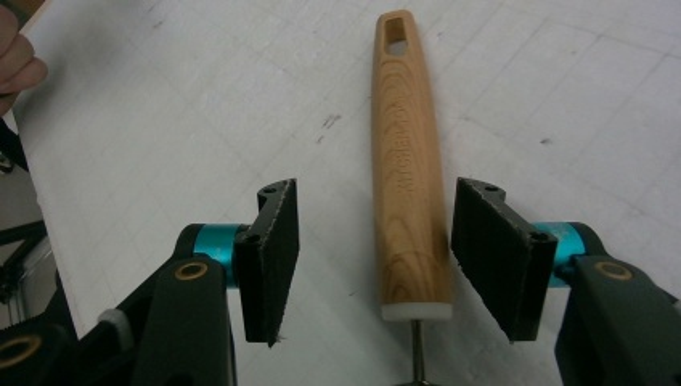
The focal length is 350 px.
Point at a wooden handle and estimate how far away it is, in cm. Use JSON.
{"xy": [405, 169], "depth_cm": 11.4}
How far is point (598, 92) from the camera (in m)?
0.111
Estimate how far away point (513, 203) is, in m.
0.110
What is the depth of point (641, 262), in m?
0.091
